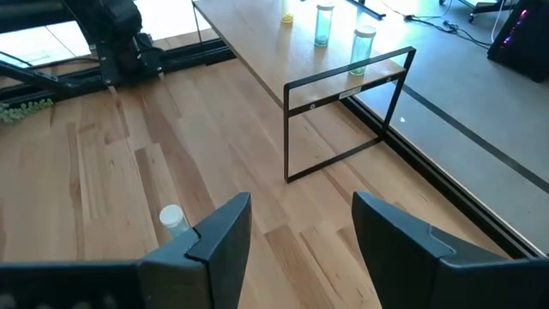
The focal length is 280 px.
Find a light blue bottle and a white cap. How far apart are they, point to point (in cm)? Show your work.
Light blue bottle: pixel (364, 33), depth ≈ 34.5 cm
White cap: pixel (172, 215), depth ≈ 33.5 cm
Offset across the image ≈ 32.7 cm
Depth offset = 34.5 − 33.5 = 1.0 cm
Total distance = √(offset across the image² + depth offset²) = √(32.7² + 1.0²) = 32.7 cm
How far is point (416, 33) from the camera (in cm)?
268.0
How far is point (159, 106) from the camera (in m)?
0.57
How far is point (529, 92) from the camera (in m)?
2.05
